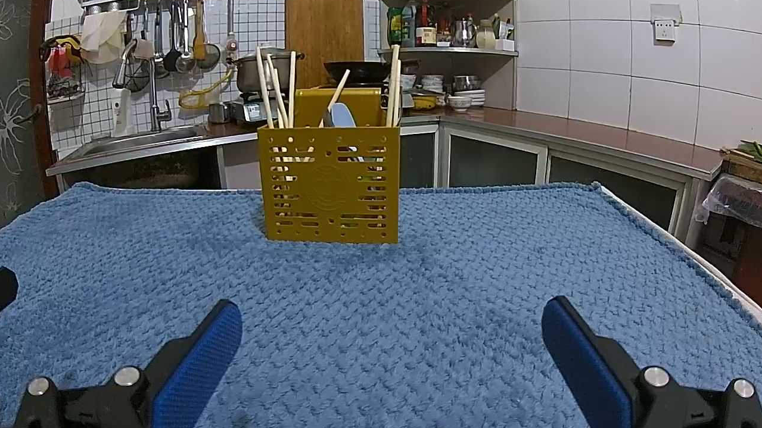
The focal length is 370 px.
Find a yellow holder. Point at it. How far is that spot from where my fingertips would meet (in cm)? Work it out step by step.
Where the fingertips would meet: pixel (392, 293), depth ≈ 12.9 cm
Yellow holder: pixel (330, 184), depth ≈ 38.4 cm
Ahead = object depth - fingertip depth = 38.4 - 12.9 = 25.5 cm
Right of the fingertips ≈ -6.3 cm
Down from the fingertips ≈ -4.5 cm
Total distance = √(ahead² + right² + down²) = √(25.5² + (-6.3)² + (-4.5)²) = 26.6 cm
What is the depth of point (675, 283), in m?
0.29
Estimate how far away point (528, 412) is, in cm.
18.0
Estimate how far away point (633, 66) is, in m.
1.25
